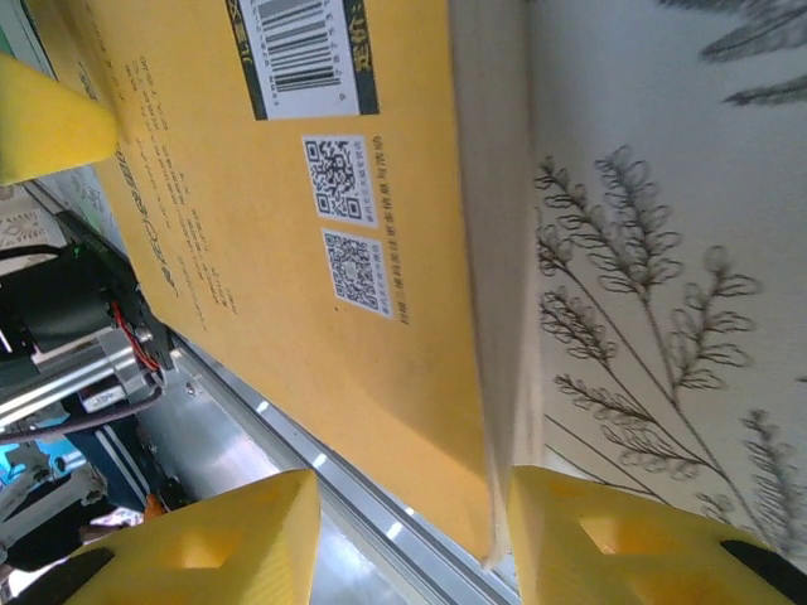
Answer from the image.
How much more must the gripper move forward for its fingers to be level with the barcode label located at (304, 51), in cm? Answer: 2.0 centimeters.
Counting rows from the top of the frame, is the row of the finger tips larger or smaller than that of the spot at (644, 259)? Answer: Larger.
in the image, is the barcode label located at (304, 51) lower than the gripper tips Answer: No.
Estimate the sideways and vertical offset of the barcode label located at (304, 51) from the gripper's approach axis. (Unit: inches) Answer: Left: 0.7 inches; up: 3.0 inches.
